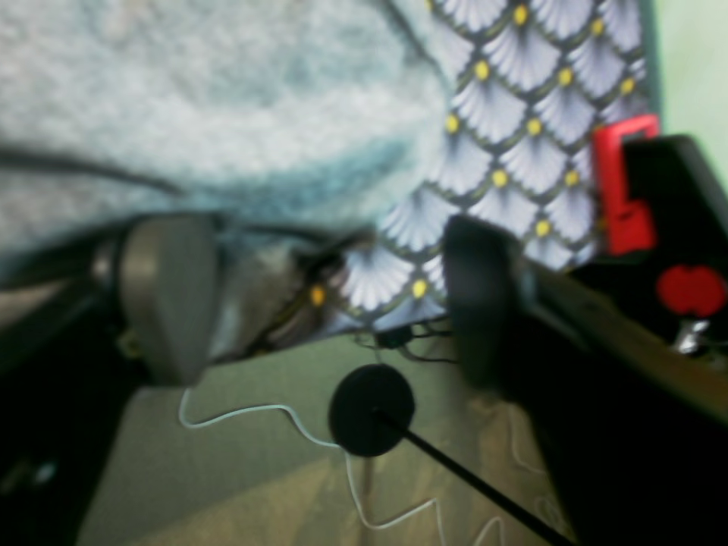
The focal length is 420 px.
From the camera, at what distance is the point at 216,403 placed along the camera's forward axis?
2.624ft

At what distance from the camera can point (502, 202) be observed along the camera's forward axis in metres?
0.159

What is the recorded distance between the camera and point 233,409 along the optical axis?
817mm

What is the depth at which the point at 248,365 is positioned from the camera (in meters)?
0.823

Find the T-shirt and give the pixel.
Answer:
(182, 114)

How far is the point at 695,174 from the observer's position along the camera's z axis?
163mm

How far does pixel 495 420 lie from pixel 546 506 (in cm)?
34.4

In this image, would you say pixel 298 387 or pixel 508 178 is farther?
pixel 298 387

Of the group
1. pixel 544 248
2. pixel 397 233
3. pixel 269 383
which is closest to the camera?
pixel 397 233

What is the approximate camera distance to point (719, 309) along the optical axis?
0.170 metres

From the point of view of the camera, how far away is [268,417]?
852 millimetres

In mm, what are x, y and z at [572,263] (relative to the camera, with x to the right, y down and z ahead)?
(86, -4, 180)

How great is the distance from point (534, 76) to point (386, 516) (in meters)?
1.060

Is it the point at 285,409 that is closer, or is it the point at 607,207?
the point at 607,207

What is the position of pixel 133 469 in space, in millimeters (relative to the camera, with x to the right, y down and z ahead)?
(-431, 367, 739)

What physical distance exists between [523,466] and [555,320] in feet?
4.270

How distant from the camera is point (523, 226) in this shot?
0.542 feet

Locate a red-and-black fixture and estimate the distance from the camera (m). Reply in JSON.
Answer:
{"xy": [683, 227], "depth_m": 0.171}

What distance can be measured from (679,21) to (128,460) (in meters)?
0.915
